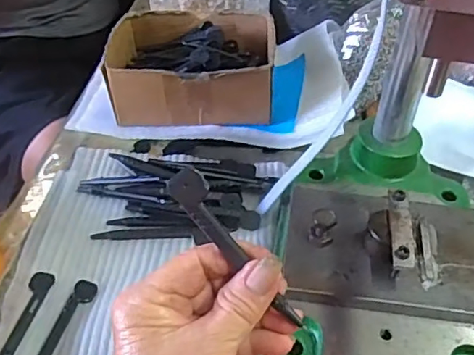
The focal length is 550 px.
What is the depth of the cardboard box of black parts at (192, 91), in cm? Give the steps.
Endpoints: (100, 67), (273, 67)
Physical span ≈ 18.3 cm
Span in the image = 273 - 100 = 173 px
Depth = focal length × physical span / span in the image = 550 × 18.3 / 173 = 58.2 cm
